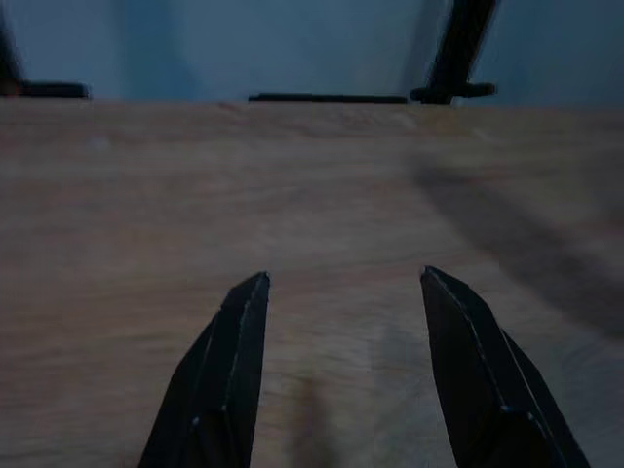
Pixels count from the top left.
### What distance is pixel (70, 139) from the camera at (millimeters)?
292 mm from the camera.

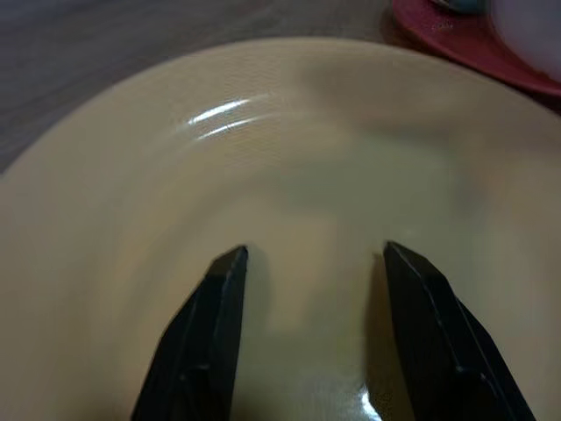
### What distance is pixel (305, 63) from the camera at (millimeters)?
156 mm from the camera.

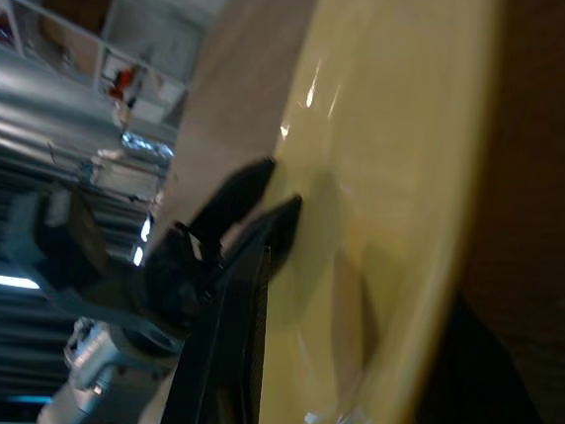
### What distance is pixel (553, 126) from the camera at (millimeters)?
107 mm from the camera.

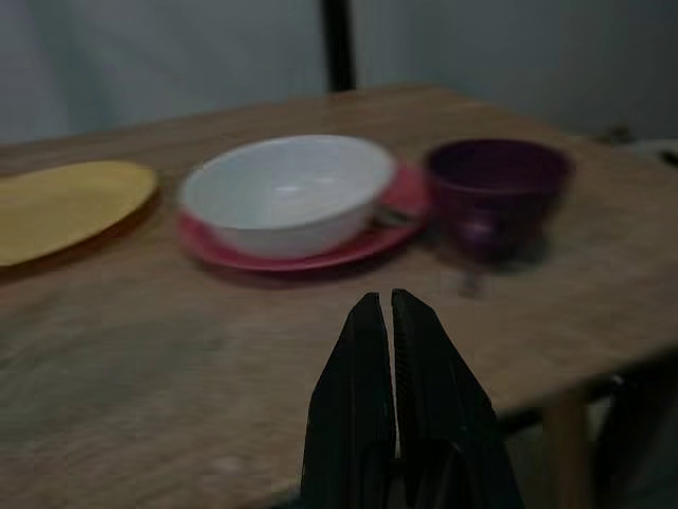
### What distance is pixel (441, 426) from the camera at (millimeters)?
64 mm from the camera.

